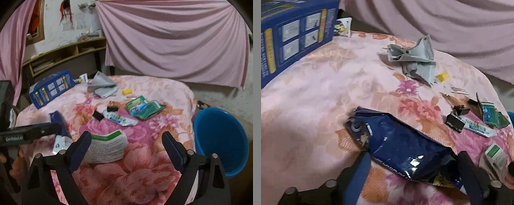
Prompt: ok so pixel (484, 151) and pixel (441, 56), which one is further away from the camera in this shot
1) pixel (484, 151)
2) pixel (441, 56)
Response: 2

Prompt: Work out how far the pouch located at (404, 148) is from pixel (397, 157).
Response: 0.009 metres

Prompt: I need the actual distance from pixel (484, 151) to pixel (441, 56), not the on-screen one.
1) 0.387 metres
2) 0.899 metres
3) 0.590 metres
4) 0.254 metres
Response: 4

